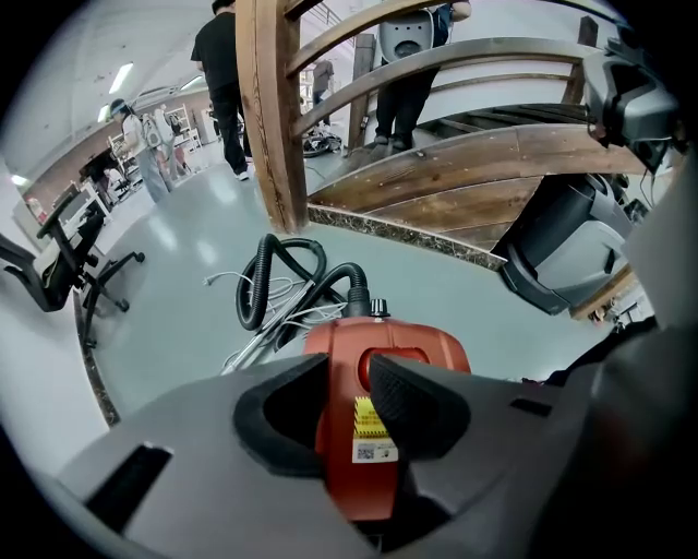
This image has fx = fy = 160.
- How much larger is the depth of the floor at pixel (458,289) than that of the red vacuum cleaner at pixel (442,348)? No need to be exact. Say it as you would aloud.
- Fifty-five centimetres.
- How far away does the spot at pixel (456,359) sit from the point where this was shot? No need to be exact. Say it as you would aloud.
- Twelve centimetres.
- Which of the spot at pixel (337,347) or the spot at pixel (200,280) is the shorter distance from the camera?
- The spot at pixel (337,347).
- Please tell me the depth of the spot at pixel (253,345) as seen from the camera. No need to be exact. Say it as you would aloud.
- Forty-five centimetres.
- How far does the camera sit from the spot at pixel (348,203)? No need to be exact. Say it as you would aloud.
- Seventy-six centimetres.
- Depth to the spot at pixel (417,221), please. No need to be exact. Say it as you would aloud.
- Seventy-two centimetres.
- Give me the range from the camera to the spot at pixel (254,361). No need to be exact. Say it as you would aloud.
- Forty-five centimetres.
